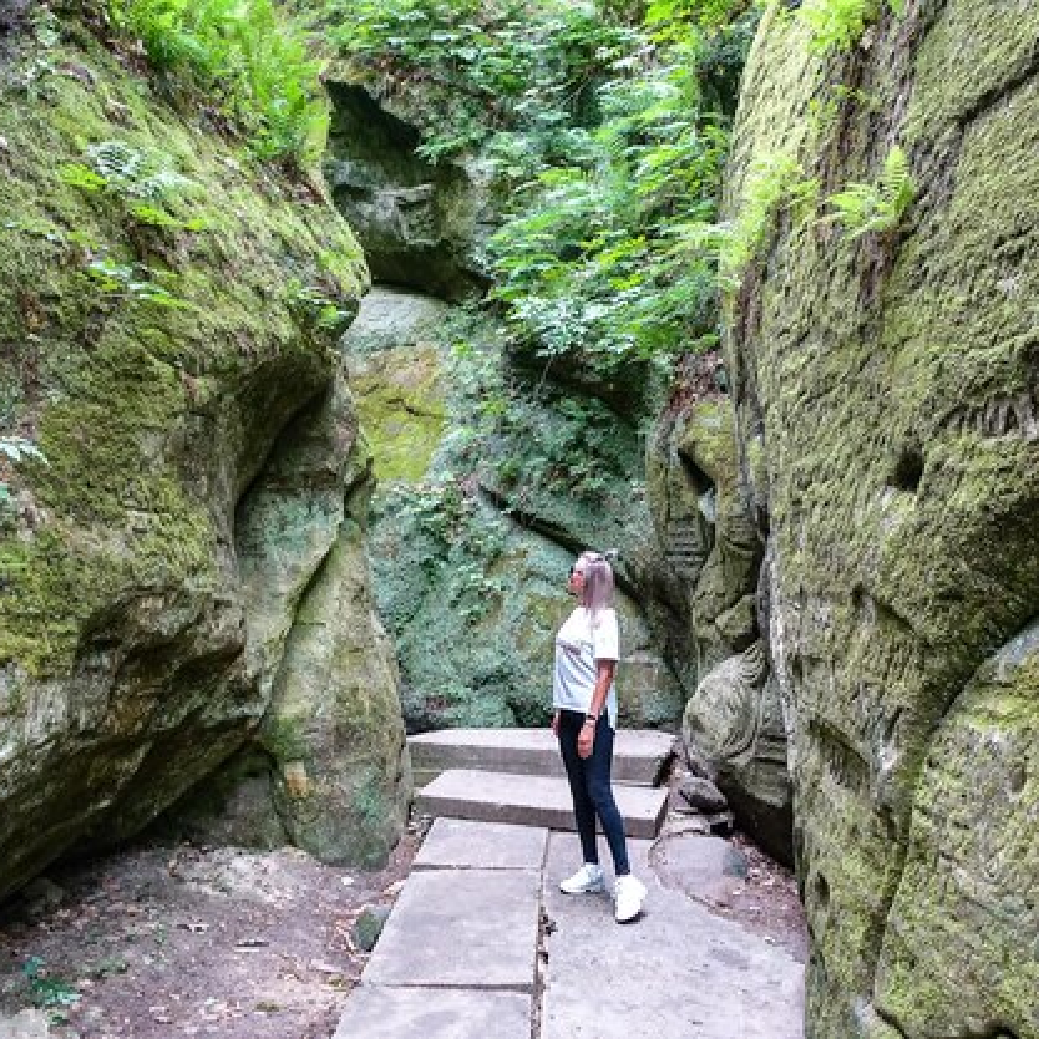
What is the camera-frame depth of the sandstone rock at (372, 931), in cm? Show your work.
Opposite edges: (381, 904), (362, 952)
Real span parallel to the image plane ≈ 28.9 cm
Span in the image = √((381 - 362)² + (952 - 904)²) = 52 px
Focal length ≈ 950 px
Distance from the camera = focal length · real span / span in the image = 950 · 28.9 / 52 = 528.0 cm
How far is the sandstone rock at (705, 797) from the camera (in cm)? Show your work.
Opposite edges: (684, 775), (718, 813)
Real span parallel to the image plane ≈ 39.0 cm
Span in the image = √((718 - 684)² + (813 - 775)²) = 51 px
Distance from the camera = focal length · real span / span in the image = 950 · 39.0 / 51 = 726.5 cm
